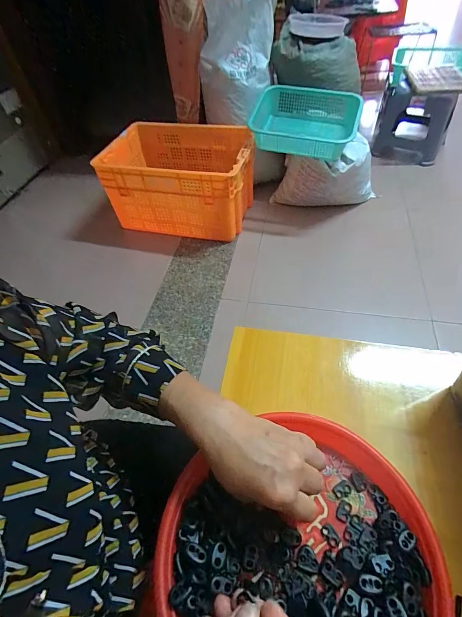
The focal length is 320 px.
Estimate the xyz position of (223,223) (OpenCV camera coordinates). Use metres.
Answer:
(-0.032, -0.344, 1.285)

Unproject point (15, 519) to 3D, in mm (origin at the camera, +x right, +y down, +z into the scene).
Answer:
(-136, 133, 199)

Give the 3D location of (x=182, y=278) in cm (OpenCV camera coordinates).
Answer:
(-19.4, -12.1, 125.6)

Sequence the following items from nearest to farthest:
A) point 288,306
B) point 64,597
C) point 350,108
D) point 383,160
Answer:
point 64,597
point 288,306
point 350,108
point 383,160

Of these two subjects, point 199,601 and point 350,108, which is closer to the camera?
point 199,601

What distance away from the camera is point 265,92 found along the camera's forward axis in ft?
4.237

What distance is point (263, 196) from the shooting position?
1649 mm

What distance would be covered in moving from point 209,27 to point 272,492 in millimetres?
1560

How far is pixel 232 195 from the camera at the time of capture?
1198 mm

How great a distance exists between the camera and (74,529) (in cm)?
22.4

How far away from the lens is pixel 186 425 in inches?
11.50

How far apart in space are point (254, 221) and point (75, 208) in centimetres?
102.7

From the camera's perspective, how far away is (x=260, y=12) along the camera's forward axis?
112.0 centimetres

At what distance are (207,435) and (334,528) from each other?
6.05 inches

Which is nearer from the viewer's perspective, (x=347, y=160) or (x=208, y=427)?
(x=208, y=427)

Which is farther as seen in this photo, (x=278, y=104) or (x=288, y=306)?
(x=278, y=104)

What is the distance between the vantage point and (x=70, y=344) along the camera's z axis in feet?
1.021

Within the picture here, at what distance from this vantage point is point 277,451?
0.887ft

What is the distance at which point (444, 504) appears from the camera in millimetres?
319

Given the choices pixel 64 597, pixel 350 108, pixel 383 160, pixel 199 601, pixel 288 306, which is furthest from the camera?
pixel 383 160

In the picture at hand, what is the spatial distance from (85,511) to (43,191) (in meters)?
1.912

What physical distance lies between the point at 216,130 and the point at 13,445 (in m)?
1.443

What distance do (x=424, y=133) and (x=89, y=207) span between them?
203.6 cm
